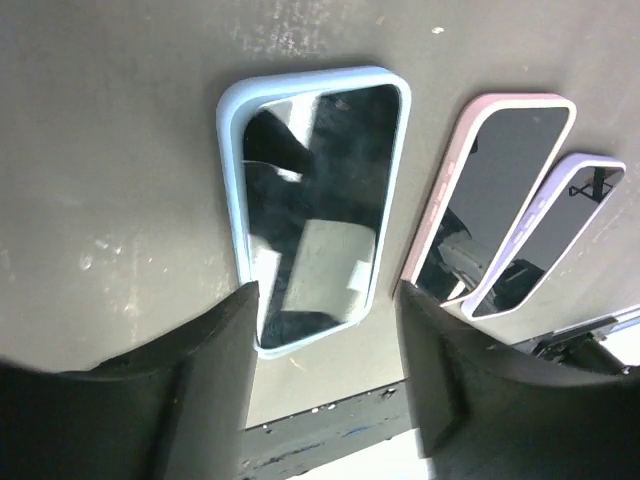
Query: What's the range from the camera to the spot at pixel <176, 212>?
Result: 15.4cm
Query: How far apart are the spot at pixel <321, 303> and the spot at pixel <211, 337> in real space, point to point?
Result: 12.8cm
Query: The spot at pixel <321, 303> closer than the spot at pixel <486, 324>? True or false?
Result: True
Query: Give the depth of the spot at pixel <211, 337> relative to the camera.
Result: 9.1cm
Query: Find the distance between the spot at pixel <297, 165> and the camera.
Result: 15.1cm
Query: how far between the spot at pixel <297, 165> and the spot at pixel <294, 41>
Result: 4.3cm
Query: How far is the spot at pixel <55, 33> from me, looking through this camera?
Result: 10.4cm
